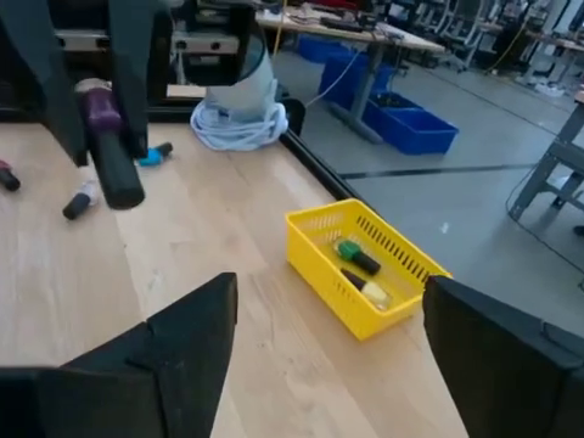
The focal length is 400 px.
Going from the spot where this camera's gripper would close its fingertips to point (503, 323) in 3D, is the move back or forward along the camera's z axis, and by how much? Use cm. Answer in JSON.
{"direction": "back", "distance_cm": 3.5}

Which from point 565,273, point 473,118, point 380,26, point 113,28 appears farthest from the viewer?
point 473,118

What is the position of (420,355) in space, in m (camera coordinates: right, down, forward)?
(0.123, 0.131, 0.377)

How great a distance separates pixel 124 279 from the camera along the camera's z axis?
374 mm

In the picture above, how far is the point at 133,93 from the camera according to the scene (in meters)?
0.167

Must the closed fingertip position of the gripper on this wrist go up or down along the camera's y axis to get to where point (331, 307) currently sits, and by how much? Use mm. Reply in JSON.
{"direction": "down", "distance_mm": 69}

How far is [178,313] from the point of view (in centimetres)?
7.8

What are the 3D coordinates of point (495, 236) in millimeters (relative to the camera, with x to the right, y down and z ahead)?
(1225, 106, 2370)

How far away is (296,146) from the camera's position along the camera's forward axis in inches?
26.56

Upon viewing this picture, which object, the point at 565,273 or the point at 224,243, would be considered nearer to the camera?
the point at 224,243

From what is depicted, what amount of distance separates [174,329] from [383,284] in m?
0.394

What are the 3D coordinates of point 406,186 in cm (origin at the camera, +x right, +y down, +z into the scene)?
(76.9, -21.5, 264.7)

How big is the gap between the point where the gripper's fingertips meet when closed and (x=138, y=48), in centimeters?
14.1

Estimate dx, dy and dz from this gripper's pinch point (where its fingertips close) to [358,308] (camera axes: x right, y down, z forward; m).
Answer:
(0.050, 0.061, 0.246)

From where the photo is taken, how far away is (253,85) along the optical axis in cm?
57.0

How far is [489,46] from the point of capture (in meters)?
5.712

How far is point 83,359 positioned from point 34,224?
0.419m

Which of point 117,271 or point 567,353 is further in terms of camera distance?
point 117,271

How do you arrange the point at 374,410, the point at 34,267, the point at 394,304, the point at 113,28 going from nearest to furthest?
the point at 113,28, the point at 374,410, the point at 34,267, the point at 394,304

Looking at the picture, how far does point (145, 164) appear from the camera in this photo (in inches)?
21.40

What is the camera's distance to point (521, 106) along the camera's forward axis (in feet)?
16.465

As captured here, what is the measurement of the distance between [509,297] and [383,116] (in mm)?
1781

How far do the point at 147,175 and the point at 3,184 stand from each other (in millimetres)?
161

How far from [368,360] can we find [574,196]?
2911mm

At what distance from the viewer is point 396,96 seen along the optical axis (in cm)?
350.0

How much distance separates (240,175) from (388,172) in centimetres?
234.3

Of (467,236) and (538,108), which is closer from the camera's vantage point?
(467,236)
